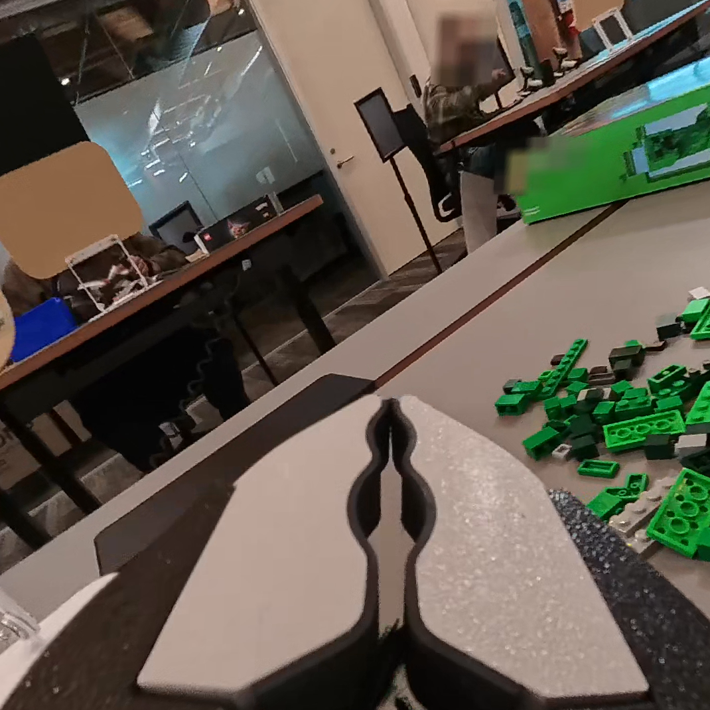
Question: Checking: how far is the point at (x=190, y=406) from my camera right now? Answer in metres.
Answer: The camera is 3.189 m from the point at (x=190, y=406).

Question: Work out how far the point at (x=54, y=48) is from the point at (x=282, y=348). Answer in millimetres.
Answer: Close to 2158 mm.

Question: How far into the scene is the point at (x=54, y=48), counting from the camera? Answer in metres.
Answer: Depth: 3.544 m.

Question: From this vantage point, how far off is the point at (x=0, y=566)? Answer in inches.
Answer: Depth: 104.2 in.

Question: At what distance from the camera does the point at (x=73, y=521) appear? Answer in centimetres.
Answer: The point at (x=73, y=521) sits about 293.2 cm away.

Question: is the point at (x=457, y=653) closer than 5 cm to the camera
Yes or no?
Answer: No

